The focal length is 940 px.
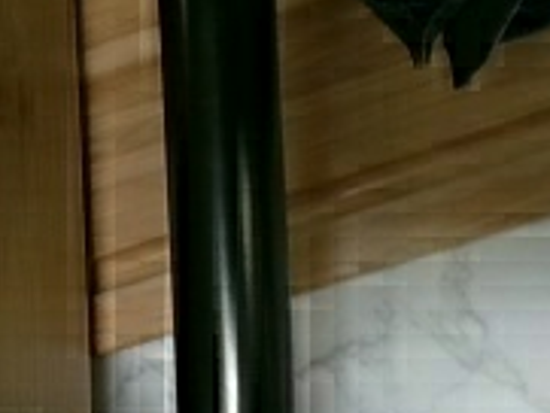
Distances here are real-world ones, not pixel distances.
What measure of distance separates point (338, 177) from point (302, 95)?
23mm

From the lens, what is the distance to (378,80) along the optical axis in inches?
9.48

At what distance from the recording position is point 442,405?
243mm

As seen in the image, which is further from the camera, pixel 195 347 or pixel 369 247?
pixel 369 247

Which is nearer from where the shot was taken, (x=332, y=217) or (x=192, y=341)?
(x=192, y=341)

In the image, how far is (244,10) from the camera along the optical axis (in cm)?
17.0

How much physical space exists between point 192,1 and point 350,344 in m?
0.113

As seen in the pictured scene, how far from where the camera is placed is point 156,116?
247 mm

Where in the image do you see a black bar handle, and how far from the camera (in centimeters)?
[220, 250], 16.6 centimeters

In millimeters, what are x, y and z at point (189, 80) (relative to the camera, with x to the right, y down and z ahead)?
(-15, -23, 170)

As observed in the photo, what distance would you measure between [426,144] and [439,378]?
0.061m

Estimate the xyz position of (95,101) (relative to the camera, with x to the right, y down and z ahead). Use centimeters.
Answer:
(-4.8, -2.8, 25.0)

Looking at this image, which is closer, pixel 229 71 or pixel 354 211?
pixel 229 71

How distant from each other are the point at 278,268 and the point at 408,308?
85 millimetres

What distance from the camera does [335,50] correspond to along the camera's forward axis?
24.3 cm

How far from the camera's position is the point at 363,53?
0.242 metres

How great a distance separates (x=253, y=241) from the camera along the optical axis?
0.547 feet

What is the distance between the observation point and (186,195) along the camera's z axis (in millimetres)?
169
